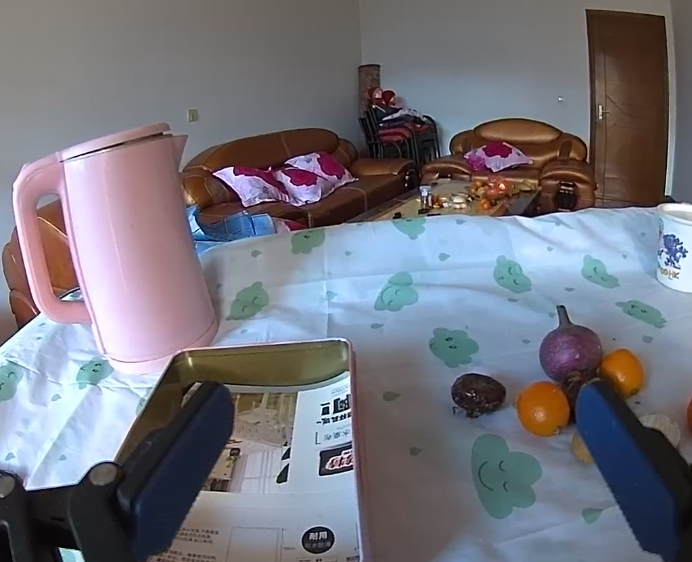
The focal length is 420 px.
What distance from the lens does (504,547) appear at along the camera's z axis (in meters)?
0.176

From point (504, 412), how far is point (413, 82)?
4.626m

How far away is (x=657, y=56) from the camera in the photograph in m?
2.821

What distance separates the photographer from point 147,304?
14.45 inches

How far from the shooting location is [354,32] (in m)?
4.200

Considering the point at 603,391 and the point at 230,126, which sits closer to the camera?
the point at 603,391

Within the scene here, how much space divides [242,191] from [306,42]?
208.7 cm

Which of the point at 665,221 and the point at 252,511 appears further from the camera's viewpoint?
the point at 665,221

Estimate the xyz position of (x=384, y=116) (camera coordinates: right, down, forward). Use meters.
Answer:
(0.371, -1.716, 4.076)

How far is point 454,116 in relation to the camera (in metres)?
4.149

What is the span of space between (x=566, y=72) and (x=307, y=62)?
2.637m

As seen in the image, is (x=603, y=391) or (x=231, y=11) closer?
(x=603, y=391)

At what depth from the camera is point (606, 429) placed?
8.1cm

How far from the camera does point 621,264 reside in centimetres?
46.3

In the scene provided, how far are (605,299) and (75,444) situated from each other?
1.800 ft

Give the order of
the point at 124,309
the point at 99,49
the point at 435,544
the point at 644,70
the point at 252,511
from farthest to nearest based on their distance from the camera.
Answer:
the point at 644,70 → the point at 99,49 → the point at 124,309 → the point at 252,511 → the point at 435,544

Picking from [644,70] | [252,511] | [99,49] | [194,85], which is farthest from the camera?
[644,70]

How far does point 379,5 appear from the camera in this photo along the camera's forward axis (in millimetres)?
4061

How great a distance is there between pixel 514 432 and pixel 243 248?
0.394 meters

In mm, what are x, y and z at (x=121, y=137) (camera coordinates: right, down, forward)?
(-200, -121, 308)

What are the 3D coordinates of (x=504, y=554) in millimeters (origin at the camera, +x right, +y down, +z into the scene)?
(77, 146, 171)

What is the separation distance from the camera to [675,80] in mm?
2803

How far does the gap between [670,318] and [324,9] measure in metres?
4.454
